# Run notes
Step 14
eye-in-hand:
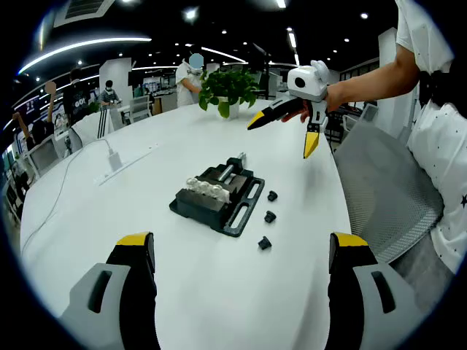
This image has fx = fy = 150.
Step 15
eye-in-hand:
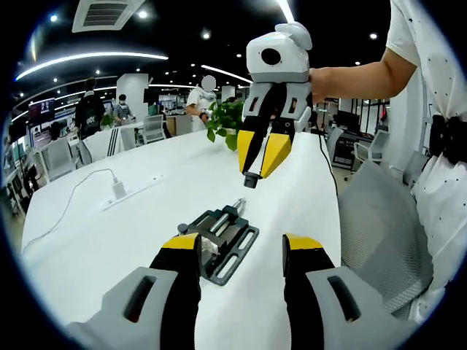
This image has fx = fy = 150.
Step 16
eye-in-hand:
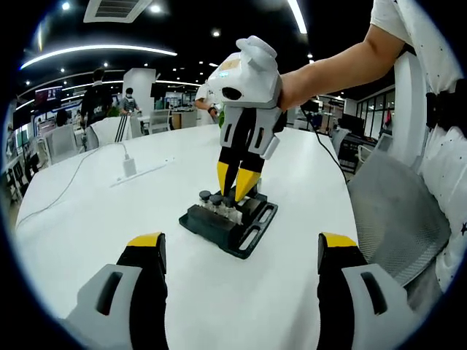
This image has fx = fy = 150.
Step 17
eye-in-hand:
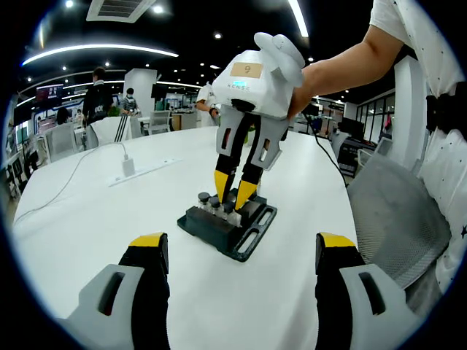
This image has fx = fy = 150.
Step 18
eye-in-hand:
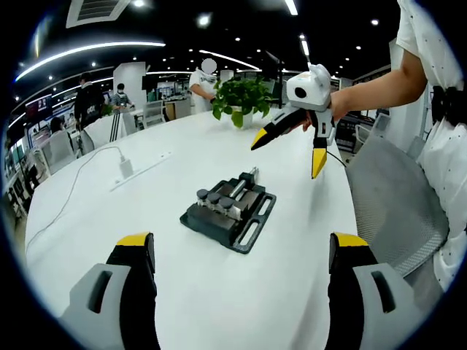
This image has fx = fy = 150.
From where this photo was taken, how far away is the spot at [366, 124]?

205.2cm

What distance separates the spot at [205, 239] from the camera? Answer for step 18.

22.5cm

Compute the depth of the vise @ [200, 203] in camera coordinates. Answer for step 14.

20.9cm

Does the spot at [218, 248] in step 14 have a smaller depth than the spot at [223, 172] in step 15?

yep

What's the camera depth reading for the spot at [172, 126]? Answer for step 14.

72.3cm

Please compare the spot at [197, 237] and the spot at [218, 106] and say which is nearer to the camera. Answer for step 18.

the spot at [197, 237]

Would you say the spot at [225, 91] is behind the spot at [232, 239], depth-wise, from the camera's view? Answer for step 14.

yep

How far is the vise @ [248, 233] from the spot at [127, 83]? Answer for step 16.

640.5cm

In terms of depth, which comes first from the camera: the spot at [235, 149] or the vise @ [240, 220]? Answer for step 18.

the vise @ [240, 220]

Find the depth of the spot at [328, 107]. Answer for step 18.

23.8cm

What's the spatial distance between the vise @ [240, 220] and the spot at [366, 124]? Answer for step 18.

309.5cm

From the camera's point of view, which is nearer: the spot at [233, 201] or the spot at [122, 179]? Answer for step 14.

the spot at [233, 201]

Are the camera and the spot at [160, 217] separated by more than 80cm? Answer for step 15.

nope

